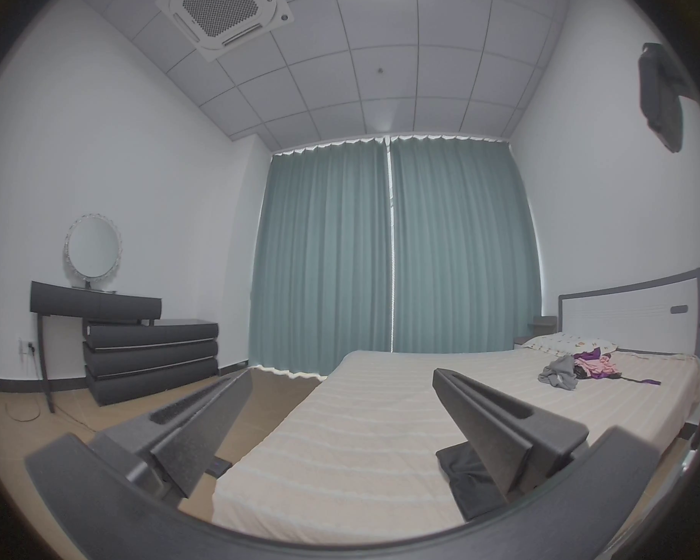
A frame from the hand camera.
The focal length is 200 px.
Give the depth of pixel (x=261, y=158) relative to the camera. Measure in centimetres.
225 cm
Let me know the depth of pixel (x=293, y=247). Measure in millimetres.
2211 mm
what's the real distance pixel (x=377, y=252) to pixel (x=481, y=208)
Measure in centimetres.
128 cm
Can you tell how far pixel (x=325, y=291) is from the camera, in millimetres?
2069 mm
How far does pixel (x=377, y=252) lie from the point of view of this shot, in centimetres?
202 cm
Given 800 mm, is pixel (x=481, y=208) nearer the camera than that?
no
